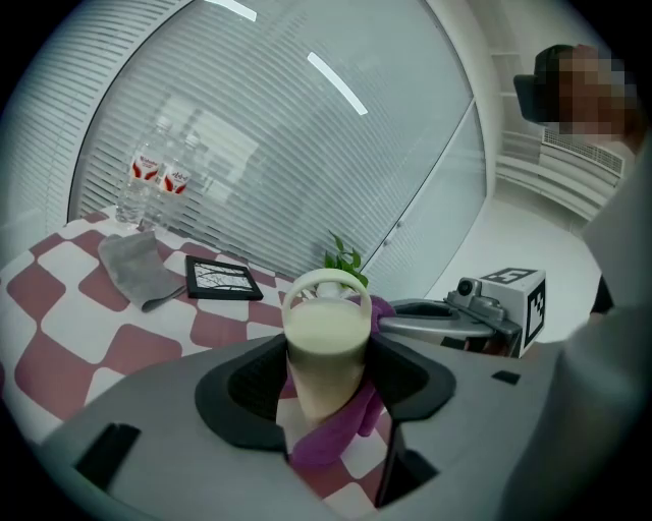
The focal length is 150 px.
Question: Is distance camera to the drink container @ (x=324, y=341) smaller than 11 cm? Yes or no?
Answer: Yes

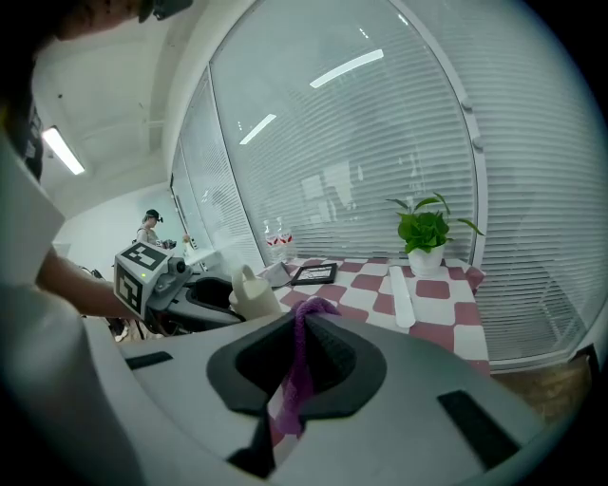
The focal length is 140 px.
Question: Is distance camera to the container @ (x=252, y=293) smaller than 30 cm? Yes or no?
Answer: Yes

